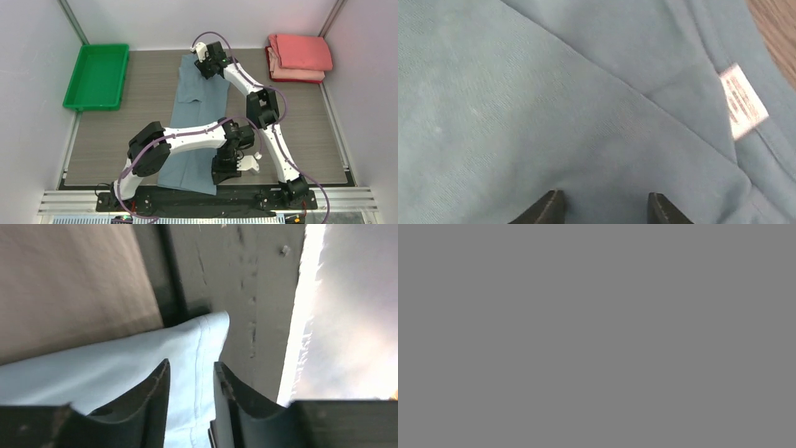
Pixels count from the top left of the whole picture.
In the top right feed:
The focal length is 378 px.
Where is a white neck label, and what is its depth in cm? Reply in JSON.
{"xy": [739, 101], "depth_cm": 16.2}
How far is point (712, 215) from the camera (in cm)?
16.1
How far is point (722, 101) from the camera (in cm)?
16.1
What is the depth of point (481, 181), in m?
0.145
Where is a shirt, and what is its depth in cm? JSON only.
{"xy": [494, 70], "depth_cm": 14.2}
